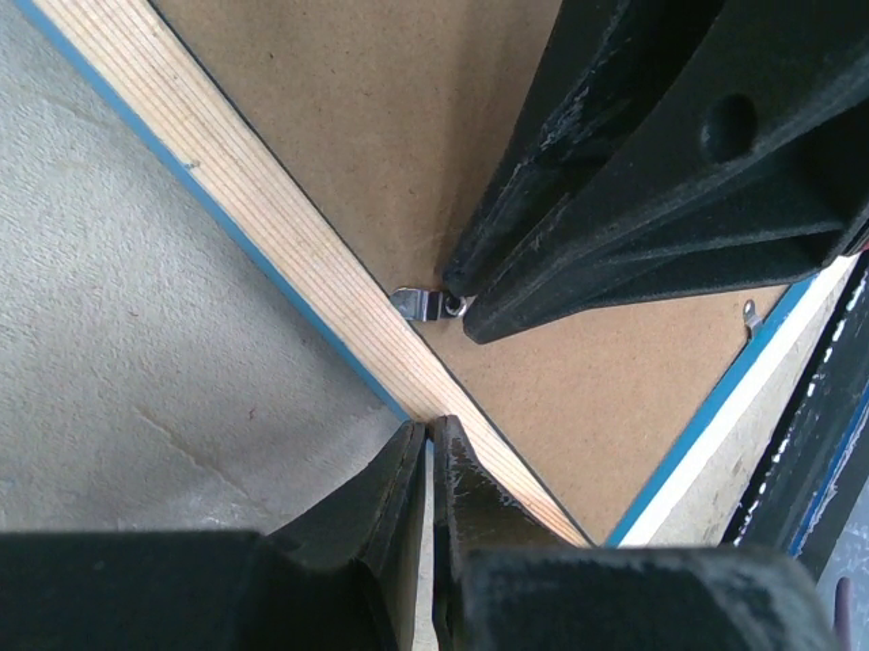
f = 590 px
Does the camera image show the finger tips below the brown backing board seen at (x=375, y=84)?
yep
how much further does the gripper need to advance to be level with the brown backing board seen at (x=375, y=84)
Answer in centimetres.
5.0cm
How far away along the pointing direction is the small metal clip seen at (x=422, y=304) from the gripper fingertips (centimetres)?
2.2cm
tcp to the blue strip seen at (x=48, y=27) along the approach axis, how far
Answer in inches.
0.9in
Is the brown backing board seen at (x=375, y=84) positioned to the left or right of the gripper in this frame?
left
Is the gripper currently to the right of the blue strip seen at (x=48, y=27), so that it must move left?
yep
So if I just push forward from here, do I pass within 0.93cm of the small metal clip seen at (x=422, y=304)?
nope
